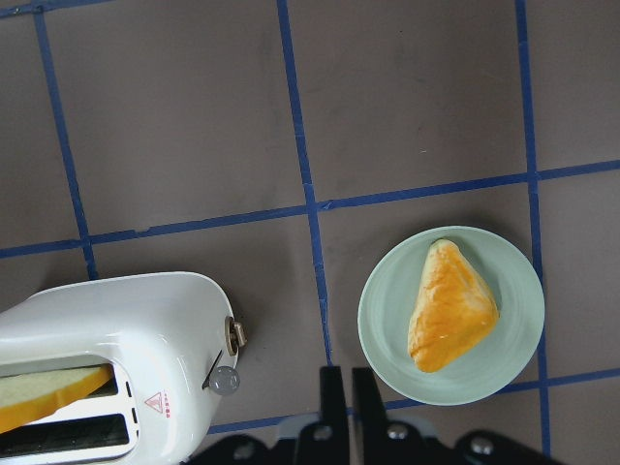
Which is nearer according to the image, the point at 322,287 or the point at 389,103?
the point at 389,103

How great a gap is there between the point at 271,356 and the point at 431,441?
41.1 centimetres

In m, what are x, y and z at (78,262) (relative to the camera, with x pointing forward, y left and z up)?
(0.487, 0.252, -0.030)

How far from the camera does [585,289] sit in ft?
1.63

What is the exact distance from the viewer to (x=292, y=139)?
47.0cm

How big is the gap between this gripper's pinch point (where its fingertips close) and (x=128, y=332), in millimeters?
231

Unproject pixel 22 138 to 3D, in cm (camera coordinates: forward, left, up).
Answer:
(46.6, 30.0, 10.0)

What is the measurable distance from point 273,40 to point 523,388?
18.61 inches

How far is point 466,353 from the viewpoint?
50.3cm

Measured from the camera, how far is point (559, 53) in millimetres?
458

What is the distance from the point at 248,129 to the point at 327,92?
0.09 meters

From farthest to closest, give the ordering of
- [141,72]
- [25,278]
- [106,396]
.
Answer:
[25,278], [141,72], [106,396]

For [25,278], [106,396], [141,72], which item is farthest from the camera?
[25,278]

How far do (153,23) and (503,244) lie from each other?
0.42 metres

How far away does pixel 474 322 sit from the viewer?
1.494ft

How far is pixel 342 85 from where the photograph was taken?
0.46 m

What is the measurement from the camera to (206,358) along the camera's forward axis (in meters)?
0.38

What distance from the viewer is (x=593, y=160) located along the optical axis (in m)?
0.48

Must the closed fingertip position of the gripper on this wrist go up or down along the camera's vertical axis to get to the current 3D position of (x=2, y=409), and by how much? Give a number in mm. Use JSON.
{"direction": "down", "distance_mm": 46}

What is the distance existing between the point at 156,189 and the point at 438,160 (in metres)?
0.30

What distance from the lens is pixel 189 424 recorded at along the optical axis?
1.134ft

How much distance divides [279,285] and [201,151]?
0.17 meters

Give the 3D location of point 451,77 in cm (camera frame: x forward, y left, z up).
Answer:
(46.1, -14.4, 16.1)

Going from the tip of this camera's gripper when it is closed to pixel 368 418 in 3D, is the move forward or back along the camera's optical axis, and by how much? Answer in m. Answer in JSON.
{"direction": "back", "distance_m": 0.037}

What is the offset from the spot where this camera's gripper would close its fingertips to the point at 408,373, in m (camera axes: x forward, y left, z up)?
(0.343, -0.096, -0.098)
